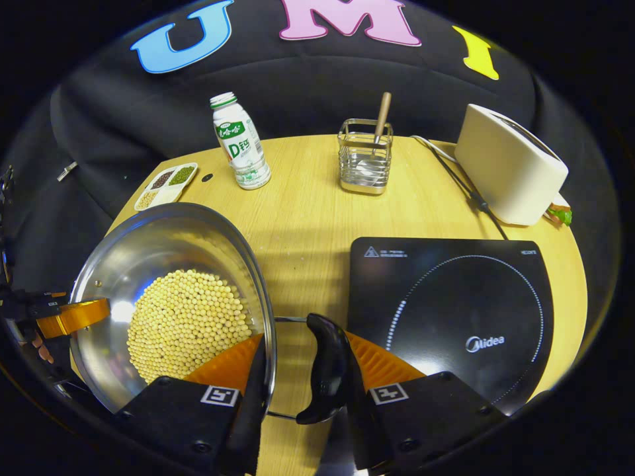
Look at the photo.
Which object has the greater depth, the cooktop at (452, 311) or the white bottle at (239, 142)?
the white bottle
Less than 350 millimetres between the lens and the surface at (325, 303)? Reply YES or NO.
YES
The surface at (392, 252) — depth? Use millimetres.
203 millimetres
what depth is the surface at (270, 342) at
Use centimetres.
10.6 centimetres
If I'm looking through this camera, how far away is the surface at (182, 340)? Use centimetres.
15.8 centimetres
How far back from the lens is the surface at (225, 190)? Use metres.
0.376 metres
